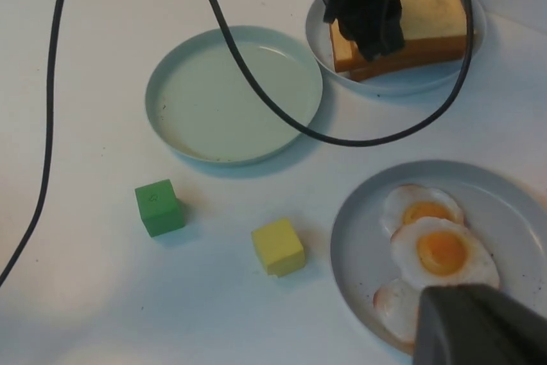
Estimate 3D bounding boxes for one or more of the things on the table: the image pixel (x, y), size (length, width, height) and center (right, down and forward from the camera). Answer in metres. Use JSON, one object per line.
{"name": "yellow cube", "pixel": [279, 250], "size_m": [0.037, 0.036, 0.035], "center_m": [0.004, 0.061, 0.503]}
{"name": "green cube", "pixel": [160, 211], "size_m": [0.036, 0.036, 0.035], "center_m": [-0.104, 0.026, 0.533]}

